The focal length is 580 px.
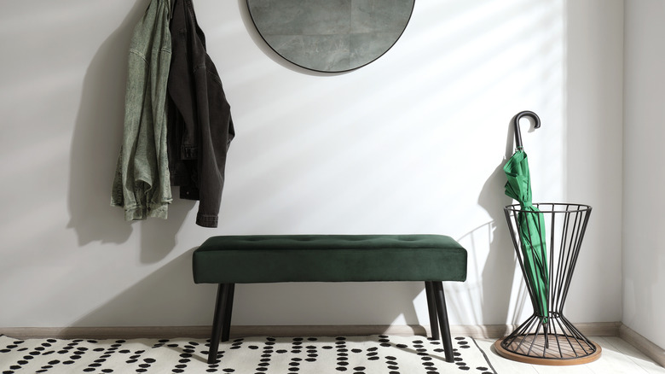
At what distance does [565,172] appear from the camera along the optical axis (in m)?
2.66

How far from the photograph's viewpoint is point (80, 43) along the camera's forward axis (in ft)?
8.66

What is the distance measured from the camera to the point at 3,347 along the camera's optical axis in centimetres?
251

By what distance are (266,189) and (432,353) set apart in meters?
1.03

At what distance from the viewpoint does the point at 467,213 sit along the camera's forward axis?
267cm

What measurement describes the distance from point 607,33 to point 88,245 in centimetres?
257

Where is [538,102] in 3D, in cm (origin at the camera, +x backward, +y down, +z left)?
(-265, -38, -94)

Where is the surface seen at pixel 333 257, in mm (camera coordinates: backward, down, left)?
(-2301, 280, -5)

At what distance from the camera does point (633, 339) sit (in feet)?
8.23

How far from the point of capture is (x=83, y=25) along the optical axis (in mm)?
2633

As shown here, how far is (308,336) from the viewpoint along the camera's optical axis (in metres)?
2.66

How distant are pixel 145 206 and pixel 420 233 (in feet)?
4.10

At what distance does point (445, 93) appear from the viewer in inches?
104

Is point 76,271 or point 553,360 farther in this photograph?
point 76,271

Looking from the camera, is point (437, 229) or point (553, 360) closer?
point (553, 360)

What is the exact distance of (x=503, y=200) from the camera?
2.66 metres

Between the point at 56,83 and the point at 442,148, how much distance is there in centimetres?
180

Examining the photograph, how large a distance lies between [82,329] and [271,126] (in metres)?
1.28

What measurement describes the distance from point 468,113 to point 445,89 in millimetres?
155

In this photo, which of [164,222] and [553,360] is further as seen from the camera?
[164,222]

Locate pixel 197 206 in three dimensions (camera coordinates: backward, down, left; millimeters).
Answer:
(-2672, 89, 625)
